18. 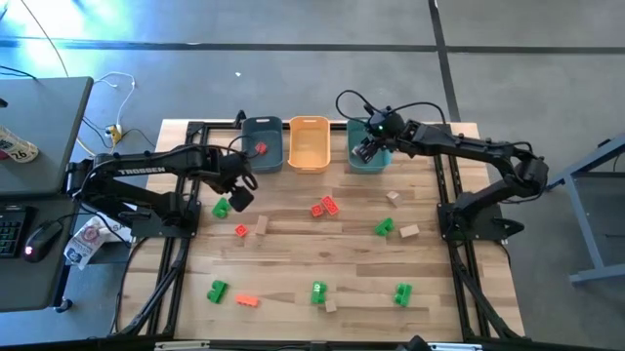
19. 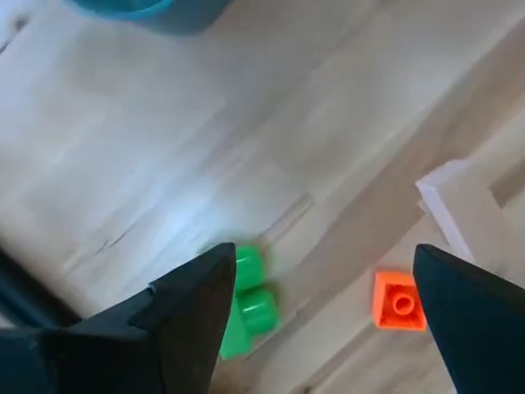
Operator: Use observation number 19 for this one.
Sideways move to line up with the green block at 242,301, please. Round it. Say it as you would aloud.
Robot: left by five centimetres
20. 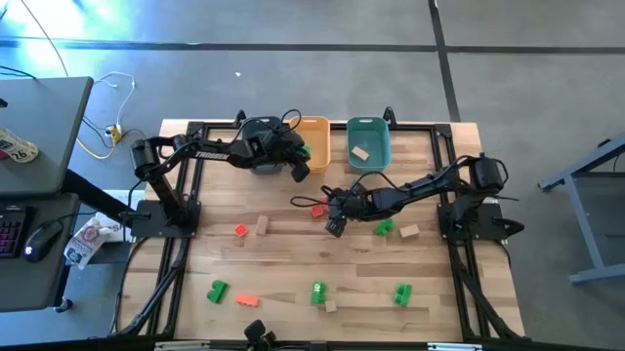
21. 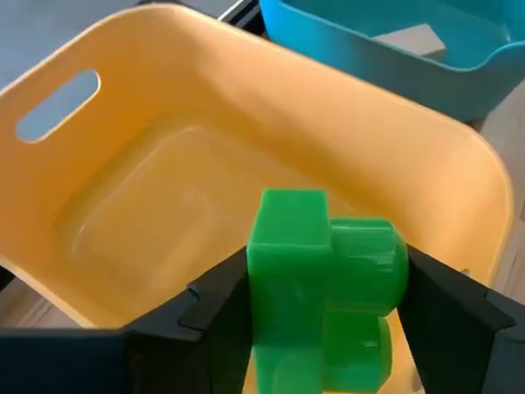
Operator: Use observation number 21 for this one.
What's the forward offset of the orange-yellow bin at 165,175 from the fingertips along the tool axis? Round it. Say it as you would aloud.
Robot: twelve centimetres
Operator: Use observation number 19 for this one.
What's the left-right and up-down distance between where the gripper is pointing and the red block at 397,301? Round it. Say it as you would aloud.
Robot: right by five centimetres, down by nine centimetres
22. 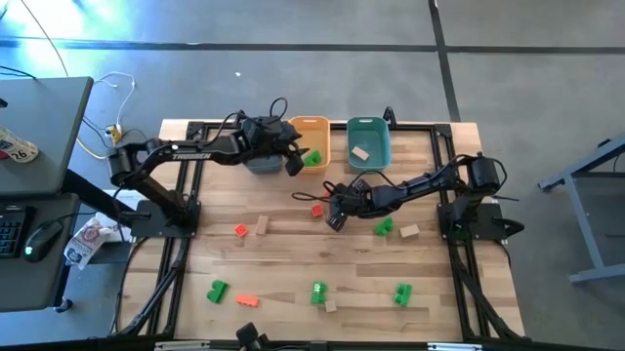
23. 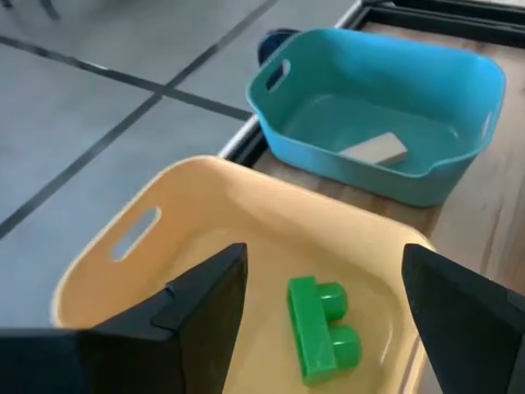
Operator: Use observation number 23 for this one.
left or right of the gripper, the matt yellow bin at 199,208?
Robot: left
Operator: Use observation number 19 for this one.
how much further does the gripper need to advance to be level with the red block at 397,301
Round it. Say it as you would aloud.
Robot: ten centimetres
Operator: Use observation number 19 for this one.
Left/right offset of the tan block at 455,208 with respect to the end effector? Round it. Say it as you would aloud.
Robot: right by nine centimetres
